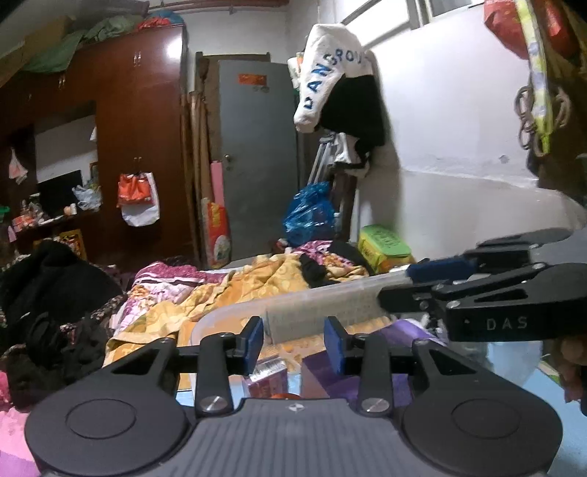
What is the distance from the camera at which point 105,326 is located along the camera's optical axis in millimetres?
827

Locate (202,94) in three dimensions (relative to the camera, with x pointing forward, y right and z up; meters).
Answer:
(2.203, -0.891, 1.625)

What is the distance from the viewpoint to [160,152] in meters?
1.890

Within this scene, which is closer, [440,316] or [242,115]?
[440,316]

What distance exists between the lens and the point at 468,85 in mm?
664

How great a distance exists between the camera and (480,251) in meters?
0.174

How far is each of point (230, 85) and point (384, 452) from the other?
2698mm

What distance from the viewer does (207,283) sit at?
3.804ft

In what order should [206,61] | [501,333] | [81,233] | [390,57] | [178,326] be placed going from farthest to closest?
[206,61] → [81,233] → [390,57] → [178,326] → [501,333]

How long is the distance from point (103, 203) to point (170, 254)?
765 mm

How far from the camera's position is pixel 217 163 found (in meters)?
2.374

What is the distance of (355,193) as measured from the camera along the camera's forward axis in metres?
1.585

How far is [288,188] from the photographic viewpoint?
8.657 ft

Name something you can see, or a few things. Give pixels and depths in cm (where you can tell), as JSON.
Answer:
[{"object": "green box", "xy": [382, 246], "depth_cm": 116.7}, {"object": "brown wardrobe", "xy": [139, 128], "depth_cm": 176.3}, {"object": "clear plastic storage bin", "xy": [235, 312]}, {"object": "grey door", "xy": [257, 154], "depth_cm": 241.9}, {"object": "small pink carton", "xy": [264, 378]}, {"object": "blue bag", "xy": [312, 209], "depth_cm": 156.0}]

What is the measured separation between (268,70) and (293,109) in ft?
1.573

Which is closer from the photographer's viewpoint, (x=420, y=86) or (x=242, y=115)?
(x=420, y=86)

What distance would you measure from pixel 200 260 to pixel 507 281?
2.463 metres

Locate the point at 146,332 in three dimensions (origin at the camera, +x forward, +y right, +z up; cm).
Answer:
(75.4, -46.5, -22.5)
